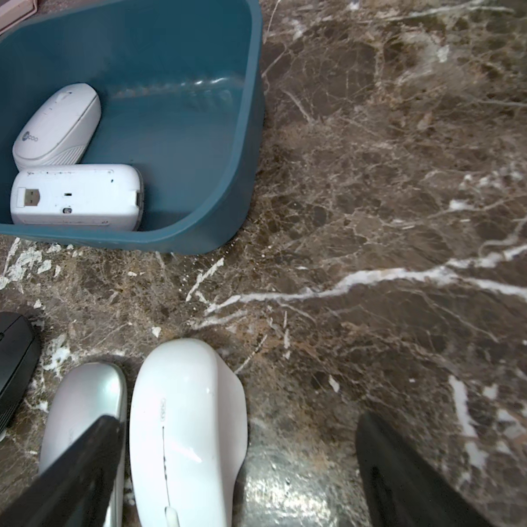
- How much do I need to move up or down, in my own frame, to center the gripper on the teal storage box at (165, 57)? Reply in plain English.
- From the hand camera's perspective, the teal storage box at (165, 57) is offset from the gripper centerline by 120 millimeters up.
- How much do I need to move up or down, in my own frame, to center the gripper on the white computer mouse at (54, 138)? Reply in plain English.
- From the hand camera's perspective, the white computer mouse at (54, 138) is offset from the gripper centerline by 66 millimeters up.
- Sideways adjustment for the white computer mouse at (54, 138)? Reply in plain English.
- The left/right displacement of the white computer mouse at (54, 138) relative to the tool tip is 152 millimeters left.
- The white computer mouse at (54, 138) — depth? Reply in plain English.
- The white computer mouse at (54, 138) appears at a camera distance of 246 millimeters.
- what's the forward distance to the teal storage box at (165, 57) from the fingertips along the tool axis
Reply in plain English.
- Depth-wise, along the approach, the teal storage box at (165, 57) lies in front of the fingers by 217 millimeters.
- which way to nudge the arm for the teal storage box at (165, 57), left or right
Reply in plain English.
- To line up with the teal storage box at (165, 57), the gripper must shift left.
